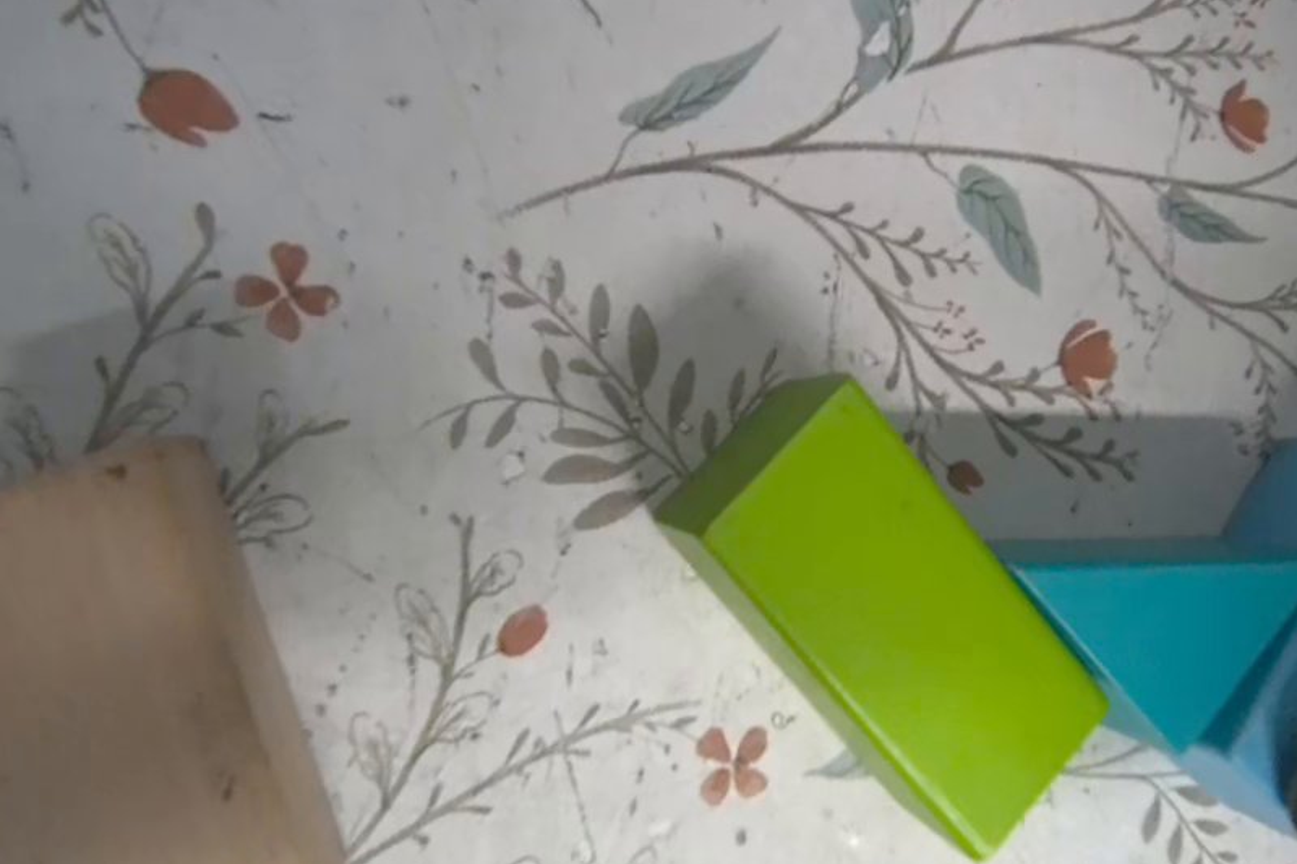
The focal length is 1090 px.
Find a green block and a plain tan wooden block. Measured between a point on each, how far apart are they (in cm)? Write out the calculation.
Green block: pixel (814, 524), depth ≈ 14.2 cm
Plain tan wooden block: pixel (89, 652), depth ≈ 11.7 cm
Gap across the image ≈ 8.0 cm
Depth gap = 14.2 - 11.7 = 2.5 cm
Total distance = sqrt(gap across the image^2 + depth gap^2) = sqrt(8.0^2 + 2.5^2) = 8.4 cm
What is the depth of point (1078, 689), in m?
0.154
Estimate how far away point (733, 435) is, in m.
0.163
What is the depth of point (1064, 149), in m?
0.185
